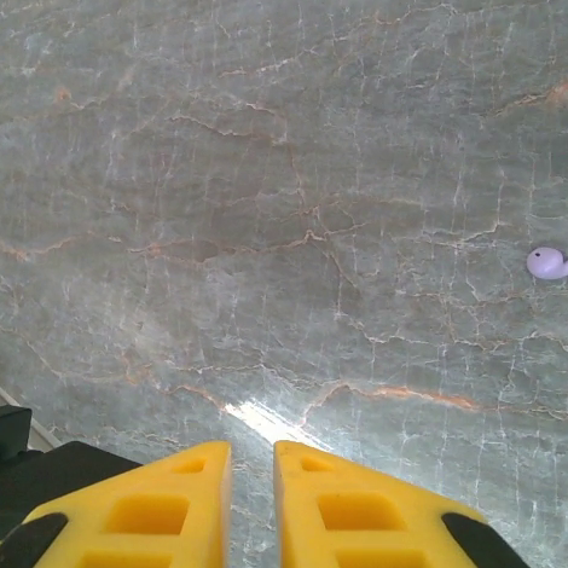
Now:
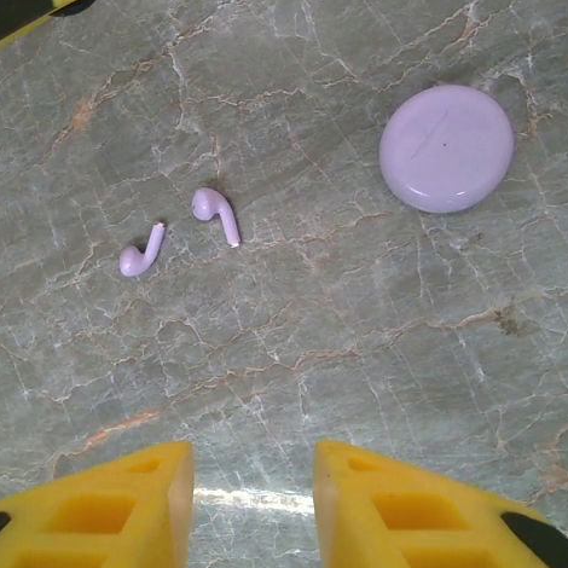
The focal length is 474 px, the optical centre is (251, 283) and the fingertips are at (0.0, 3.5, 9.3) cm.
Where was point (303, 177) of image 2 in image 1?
out of view
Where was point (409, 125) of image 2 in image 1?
out of view
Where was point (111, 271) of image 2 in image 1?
[506, 257]
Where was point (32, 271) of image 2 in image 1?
[410, 211]
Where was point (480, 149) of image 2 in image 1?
out of view
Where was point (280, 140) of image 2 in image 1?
out of view
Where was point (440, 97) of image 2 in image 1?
out of view
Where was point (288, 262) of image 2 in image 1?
out of view
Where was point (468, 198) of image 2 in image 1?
out of view
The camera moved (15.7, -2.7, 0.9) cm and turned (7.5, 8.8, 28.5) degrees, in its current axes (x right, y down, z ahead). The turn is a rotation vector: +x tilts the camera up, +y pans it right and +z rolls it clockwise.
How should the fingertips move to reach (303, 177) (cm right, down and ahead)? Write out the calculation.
In image 1: out of view, so can't triangulate
Depth ≈ 21.9 cm
Right of the camera = (x − centre x) × depth / focal length = (303 − 251) × 21.9 / 474 = 2.4 cm
Down from the camera = (y − centre y) × depth / focal length = (177 − 283) × 21.9 / 474 = -4.9 cm
From the fingertips = (right, down, depth) − fingertips = (2.4, -4.9, 21.9) − (0.0, 3.5, 9.3) = (2.4, -8.4, 12.6) cm
Would closing now pinch that exact spot? no
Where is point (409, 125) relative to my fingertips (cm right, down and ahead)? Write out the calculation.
In image 1: out of view, so can't triangulate
Depth ≈ 18.6 cm
Right of the camera = (x − centre x) × depth / focal length = (409 − 251) × 18.6 / 474 = 6.2 cm
Down from the camera = (y − centre y) × depth / focal length = (125 − 283) × 18.6 / 474 = -6.2 cm
From the fingertips = (right, down, depth) − fingertips = (6.2, -6.2, 18.6) − (0.0, 3.5, 9.3) = (6.2, -9.7, 9.3) cm
Would closing now pinch that exact spot? no
